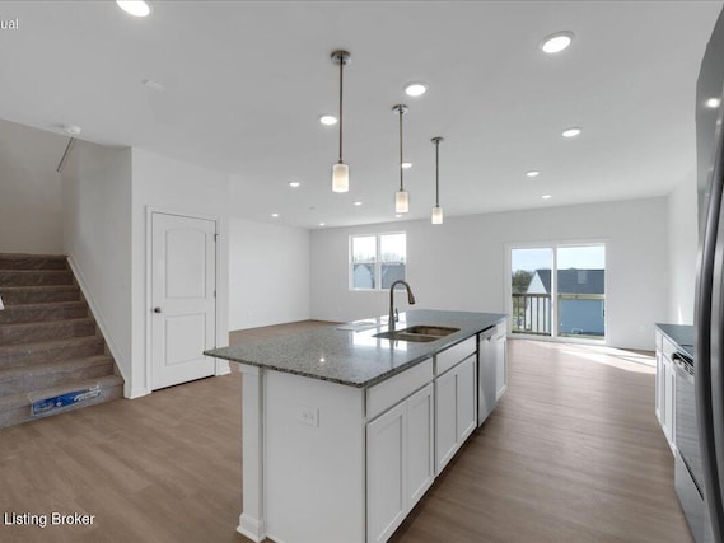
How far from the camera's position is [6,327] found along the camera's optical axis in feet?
12.3

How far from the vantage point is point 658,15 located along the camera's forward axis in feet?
6.21

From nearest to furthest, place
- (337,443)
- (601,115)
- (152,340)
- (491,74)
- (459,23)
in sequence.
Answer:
(337,443) → (459,23) → (491,74) → (601,115) → (152,340)

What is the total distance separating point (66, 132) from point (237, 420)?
3.19 meters

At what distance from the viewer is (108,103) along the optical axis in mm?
2866

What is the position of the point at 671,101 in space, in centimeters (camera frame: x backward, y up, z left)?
(-281, 130, -236)

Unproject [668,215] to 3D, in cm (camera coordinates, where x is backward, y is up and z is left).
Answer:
(-594, 91, -497)

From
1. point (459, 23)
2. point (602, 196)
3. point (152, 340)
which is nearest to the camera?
point (459, 23)

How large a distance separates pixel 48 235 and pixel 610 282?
9.55 m

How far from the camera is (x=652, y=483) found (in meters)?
2.34

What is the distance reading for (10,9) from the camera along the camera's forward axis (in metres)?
1.85

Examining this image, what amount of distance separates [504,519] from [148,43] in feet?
11.1

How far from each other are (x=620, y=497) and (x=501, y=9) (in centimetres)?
284

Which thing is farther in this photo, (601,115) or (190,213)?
(190,213)

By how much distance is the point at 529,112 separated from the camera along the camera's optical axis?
119 inches

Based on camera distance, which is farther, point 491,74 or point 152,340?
point 152,340

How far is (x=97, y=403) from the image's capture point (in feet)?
12.0

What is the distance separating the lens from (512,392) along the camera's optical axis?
4106 mm

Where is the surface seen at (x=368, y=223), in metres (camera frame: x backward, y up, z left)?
(-9.06, 1.20, -0.15)

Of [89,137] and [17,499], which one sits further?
[89,137]

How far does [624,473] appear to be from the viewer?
246 cm

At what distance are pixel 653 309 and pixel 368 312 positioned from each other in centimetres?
563

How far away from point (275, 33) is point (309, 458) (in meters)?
2.24
